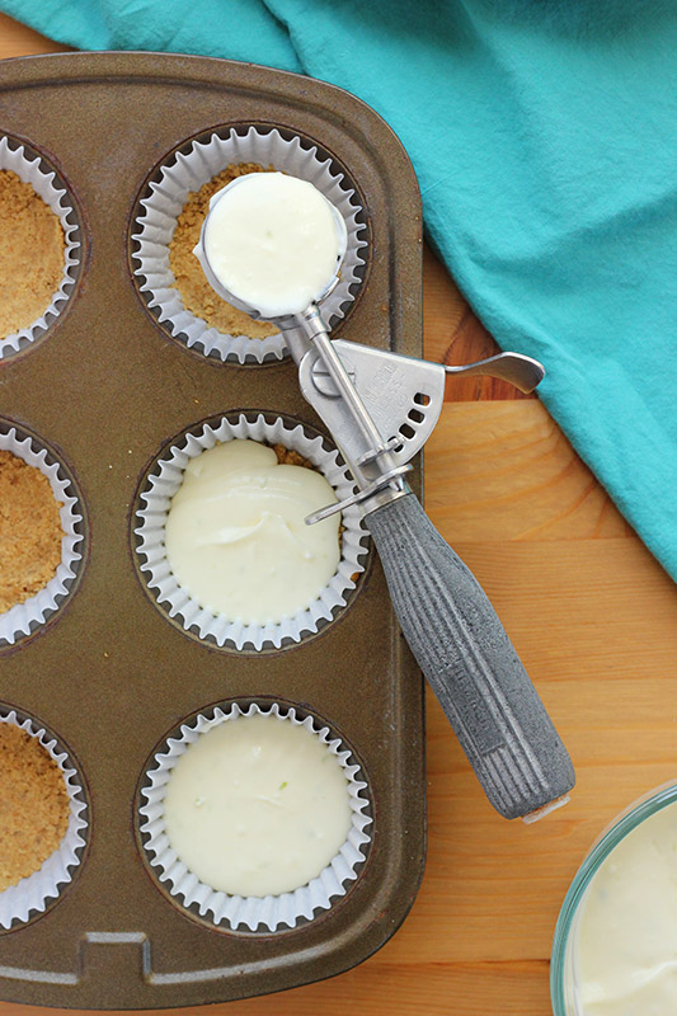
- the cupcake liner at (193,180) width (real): 0.069 m
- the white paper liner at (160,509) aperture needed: 0.069 m
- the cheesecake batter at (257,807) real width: 0.055 m
